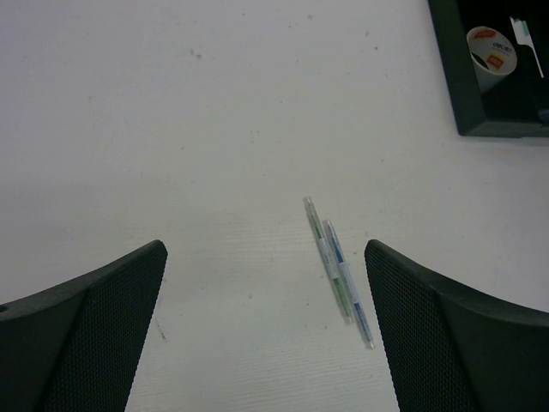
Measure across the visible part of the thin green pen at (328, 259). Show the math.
Physical size ≈ 15.1 cm
Opposite edges: (305, 197), (351, 321)
Size in the image = √((351 − 305)² + (321 − 197)²) = 132 px
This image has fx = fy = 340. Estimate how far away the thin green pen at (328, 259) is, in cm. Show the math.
Depth = focal length × physical size ÷ size in the image = 340 × 15.1 ÷ 132 = 38.9 cm
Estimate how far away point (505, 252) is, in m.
0.438
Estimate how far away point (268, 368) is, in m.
0.346
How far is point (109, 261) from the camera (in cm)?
34.4
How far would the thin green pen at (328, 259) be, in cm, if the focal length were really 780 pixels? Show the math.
Depth = focal length × physical size ÷ size in the image = 780 × 15.1 ÷ 132 = 89.2 cm
